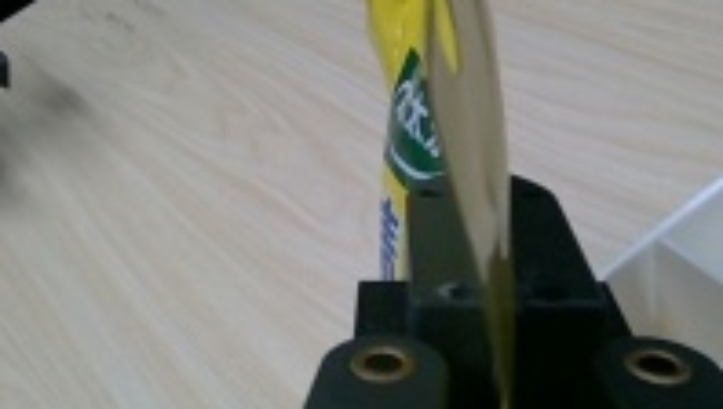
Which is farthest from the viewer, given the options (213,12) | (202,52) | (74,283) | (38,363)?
(213,12)

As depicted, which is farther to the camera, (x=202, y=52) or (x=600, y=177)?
(x=202, y=52)

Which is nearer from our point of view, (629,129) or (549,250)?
(549,250)

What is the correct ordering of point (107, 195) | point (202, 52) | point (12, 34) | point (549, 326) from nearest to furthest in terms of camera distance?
point (549, 326) → point (107, 195) → point (202, 52) → point (12, 34)

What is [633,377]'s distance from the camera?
0.068 metres

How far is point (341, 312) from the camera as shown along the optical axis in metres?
0.347

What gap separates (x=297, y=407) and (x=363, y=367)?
26.0 centimetres

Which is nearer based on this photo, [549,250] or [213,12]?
[549,250]

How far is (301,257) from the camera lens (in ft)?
1.246

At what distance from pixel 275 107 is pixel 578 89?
0.584 ft

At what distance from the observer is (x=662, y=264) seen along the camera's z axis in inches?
10.58

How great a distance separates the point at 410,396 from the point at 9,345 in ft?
1.275

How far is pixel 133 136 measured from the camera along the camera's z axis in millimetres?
502

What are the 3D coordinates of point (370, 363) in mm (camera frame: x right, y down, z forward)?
(1, 14, 72)

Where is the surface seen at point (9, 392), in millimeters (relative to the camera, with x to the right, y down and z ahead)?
(-166, 88, 384)

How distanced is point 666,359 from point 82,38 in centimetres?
62.9

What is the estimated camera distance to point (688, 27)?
40.3 centimetres

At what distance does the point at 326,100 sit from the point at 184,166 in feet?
0.298

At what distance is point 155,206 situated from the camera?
44.5 cm

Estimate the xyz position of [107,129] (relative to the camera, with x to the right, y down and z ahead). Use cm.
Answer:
(-16.4, -4.9, 52.0)

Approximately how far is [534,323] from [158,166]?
1.379 ft

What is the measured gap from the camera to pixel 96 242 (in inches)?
17.33

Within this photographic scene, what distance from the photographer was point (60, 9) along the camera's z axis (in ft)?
2.244
